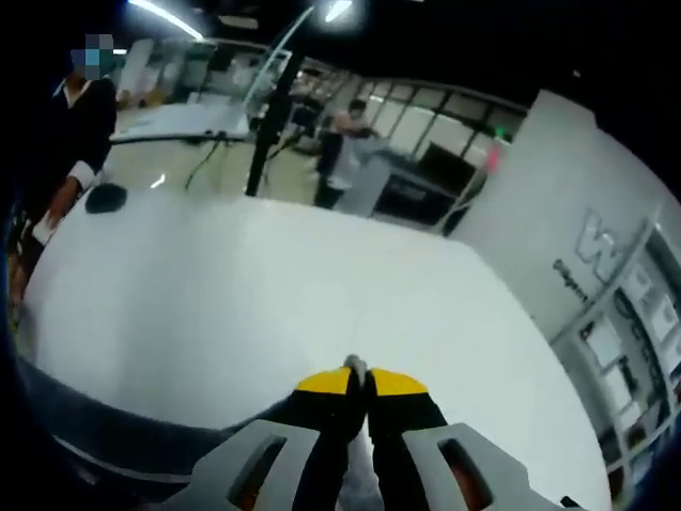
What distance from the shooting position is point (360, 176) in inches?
82.96

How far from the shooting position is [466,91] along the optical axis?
2.67 m

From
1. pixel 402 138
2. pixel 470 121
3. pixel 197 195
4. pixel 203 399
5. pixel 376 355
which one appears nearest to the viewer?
pixel 203 399

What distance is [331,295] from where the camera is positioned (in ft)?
0.98

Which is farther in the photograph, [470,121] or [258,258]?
[470,121]

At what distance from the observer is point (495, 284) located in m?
0.59

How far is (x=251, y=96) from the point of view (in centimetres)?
27.4

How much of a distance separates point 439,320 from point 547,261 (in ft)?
7.14

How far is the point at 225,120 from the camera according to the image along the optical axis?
29.0 centimetres

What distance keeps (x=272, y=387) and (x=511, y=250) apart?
8.128ft

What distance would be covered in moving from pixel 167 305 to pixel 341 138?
2.56 meters

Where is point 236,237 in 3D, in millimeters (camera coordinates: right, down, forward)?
(-152, -27, 308)

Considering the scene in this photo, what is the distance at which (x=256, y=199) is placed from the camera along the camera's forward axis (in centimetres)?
41.1

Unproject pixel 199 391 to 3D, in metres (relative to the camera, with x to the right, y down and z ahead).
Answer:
(-0.123, 0.113, 0.139)

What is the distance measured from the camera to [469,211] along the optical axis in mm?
2192

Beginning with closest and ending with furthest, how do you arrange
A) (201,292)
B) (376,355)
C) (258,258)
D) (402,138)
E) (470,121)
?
(201,292) < (376,355) < (258,258) < (470,121) < (402,138)

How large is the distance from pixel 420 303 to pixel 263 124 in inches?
19.86

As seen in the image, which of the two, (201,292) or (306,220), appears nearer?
(201,292)

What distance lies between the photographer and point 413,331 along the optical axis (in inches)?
11.84

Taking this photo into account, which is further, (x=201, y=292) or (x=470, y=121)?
(x=470, y=121)

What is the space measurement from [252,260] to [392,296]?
8.52 inches

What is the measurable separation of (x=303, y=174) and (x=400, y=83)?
3415 millimetres

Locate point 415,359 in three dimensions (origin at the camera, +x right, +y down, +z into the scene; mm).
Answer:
(96, 135, 261)
